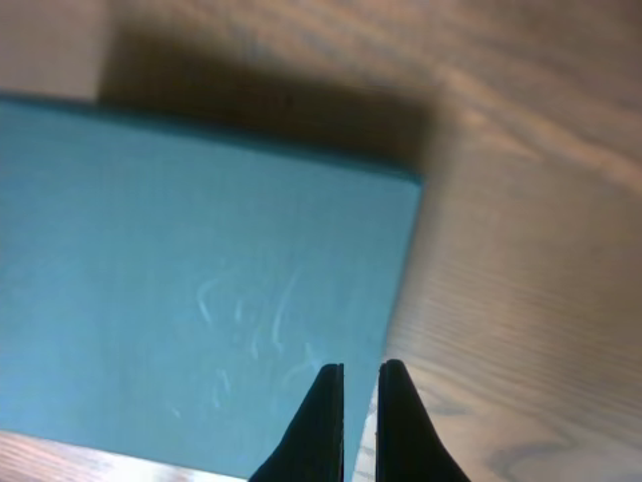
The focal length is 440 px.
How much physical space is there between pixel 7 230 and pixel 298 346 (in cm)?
15.1

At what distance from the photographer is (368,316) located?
0.208 m

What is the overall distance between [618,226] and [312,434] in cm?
28.5

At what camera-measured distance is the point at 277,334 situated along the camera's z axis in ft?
0.700

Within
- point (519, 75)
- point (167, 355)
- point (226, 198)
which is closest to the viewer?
point (226, 198)

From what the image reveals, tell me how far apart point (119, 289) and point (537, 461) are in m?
0.311

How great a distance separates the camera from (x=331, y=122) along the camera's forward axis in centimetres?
26.9

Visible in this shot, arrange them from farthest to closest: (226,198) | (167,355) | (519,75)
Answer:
(519,75) → (167,355) → (226,198)

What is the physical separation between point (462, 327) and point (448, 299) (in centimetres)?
2.3

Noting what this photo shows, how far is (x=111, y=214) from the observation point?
20.8cm

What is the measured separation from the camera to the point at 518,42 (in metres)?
0.249

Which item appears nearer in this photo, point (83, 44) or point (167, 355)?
point (167, 355)

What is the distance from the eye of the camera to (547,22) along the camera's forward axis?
245 millimetres

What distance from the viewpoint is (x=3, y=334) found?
0.228 meters

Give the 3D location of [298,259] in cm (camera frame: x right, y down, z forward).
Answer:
(-1.0, 0.8, 20.4)

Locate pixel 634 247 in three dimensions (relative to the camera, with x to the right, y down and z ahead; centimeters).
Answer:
(20.4, 0.4, 27.1)

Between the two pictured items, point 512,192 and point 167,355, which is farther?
point 512,192

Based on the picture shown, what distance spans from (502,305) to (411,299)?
0.202 ft

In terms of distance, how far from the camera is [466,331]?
29.5cm

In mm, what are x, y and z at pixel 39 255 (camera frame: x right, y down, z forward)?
(-137, 7, 216)

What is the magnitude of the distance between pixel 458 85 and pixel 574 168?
90mm

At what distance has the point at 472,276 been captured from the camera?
285mm

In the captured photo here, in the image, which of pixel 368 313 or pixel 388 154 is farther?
pixel 388 154
